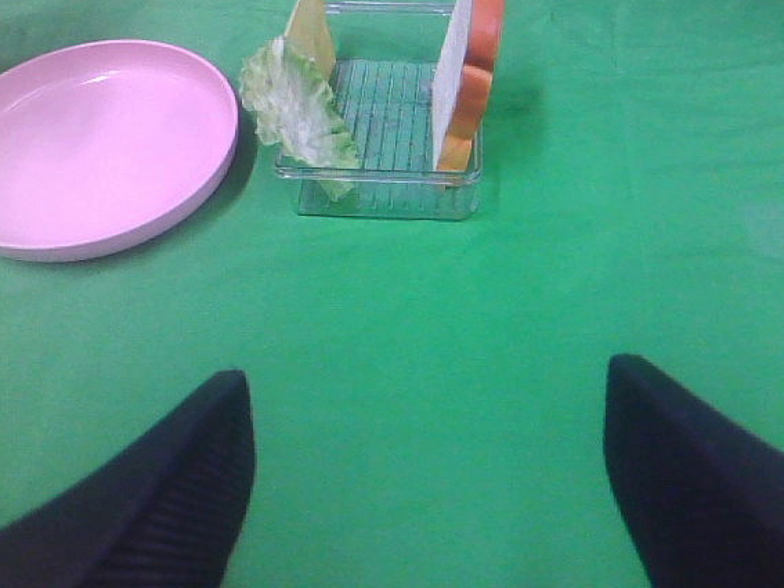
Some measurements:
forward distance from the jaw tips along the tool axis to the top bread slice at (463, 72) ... 0.318 m
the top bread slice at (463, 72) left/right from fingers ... right 0.033 m
